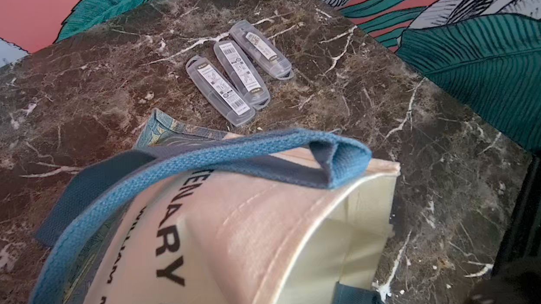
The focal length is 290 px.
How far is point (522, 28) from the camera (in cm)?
52.9
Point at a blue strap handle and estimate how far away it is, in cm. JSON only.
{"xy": [240, 154], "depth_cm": 11.8}
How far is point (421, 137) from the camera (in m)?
0.52
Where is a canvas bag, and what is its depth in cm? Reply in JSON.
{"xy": [208, 234], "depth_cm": 10.2}
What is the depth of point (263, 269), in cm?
8.6
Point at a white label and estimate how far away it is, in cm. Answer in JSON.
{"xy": [214, 79], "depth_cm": 47.5}
